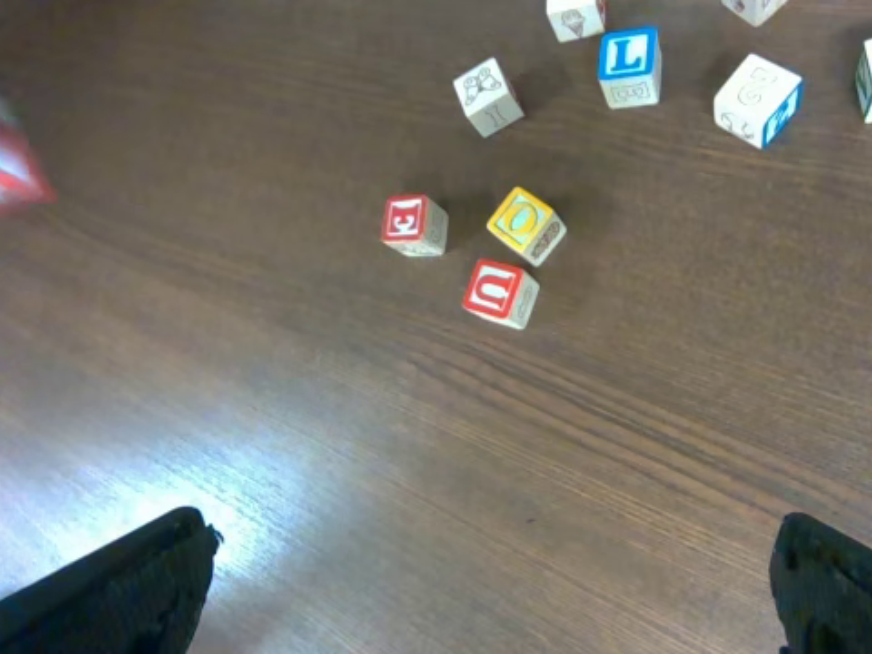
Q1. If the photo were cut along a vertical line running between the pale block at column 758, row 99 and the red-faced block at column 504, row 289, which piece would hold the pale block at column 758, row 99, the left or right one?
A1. Right

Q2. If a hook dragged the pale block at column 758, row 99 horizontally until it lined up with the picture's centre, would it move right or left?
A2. Left

